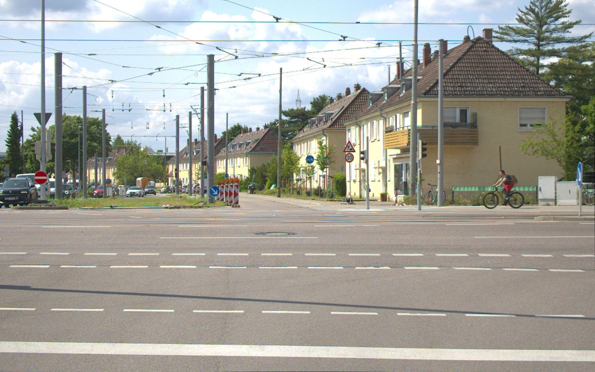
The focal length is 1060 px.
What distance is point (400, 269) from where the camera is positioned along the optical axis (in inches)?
596

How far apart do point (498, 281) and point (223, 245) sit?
589cm

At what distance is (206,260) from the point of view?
1623 cm

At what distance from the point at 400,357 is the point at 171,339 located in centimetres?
207

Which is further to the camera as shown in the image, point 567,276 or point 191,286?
point 567,276

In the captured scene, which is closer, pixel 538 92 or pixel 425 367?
pixel 425 367

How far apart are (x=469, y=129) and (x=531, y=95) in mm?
4458

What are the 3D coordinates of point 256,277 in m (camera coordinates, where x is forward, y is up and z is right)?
(14.02, -1.25, -0.52)

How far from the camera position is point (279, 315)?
35.7ft

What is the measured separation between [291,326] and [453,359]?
6.54 feet

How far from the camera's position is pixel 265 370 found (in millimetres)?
7976

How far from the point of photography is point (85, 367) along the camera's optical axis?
26.1ft

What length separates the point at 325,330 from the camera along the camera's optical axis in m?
9.94

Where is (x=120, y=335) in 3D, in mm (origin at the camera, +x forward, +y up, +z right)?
(9486, -1363, -1562)

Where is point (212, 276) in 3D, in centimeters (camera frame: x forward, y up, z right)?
(1415, -124, -111)

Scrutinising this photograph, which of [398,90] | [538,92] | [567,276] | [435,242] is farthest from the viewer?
[398,90]

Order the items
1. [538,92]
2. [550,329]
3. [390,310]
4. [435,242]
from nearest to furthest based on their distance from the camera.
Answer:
[550,329] → [390,310] → [435,242] → [538,92]

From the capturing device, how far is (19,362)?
823 cm

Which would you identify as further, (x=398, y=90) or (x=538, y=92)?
(x=398, y=90)

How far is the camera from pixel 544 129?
6359 cm

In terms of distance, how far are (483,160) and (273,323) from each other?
5421 centimetres

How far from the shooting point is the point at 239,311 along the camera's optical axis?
11.1 meters

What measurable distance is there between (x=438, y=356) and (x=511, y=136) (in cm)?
5597
